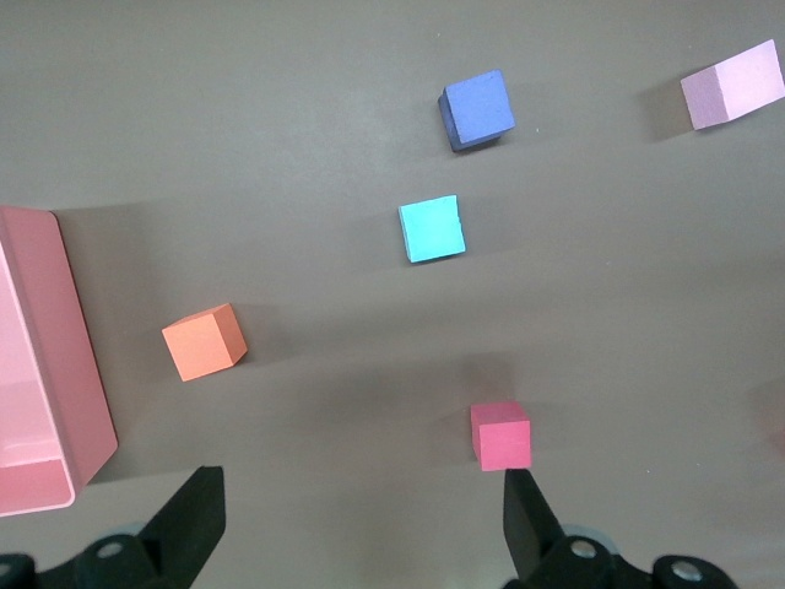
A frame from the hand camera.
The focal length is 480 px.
Moving from the block at (731,88) to the small matte sky-blue foam cube at (429,221), does the horizontal pixel coordinate increase?
No
When pixel columns are numbered from the left, which object has the smaller column index, the small matte sky-blue foam cube at (429,221) or the block at (731,88)?
The small matte sky-blue foam cube
